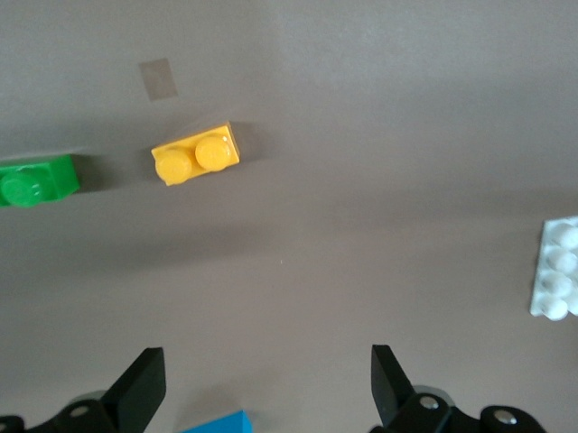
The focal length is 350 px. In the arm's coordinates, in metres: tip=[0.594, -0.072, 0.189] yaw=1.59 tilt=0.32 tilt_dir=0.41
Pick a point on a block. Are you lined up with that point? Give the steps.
Block: at (205, 152)
Spot straight below the gripper: (255, 211)
Error right in the picture ≈ -0.035 m
Error up in the picture ≈ 0.068 m
Picture right, in the arm's axes = (cos(yaw), sin(yaw)) = (cos(1.59), sin(1.59)) = (-0.019, 1.000)
Picture up, in the arm's axes = (-sin(yaw), cos(yaw)) = (-1.000, -0.019)
Move = error right × picture right + error up × picture up = -0.035 × (-0.019, 1.000) + 0.068 × (-1.000, -0.019) = (-0.067, -0.036) m
New position = tip + move = (0.594, -0.072) + (-0.067, -0.036) = (0.527, -0.108) m
Length of the move = √((-0.067)² + (-0.036)²) = 0.076 m
Lined up (within 0.02 m)? 0.076 ≥ 0.02, so no
